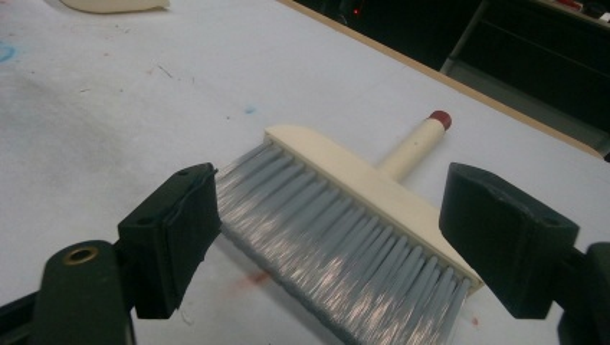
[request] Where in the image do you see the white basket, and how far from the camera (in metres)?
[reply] This image doesn't seem to have a white basket in it.
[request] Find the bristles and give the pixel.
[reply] x=338, y=237
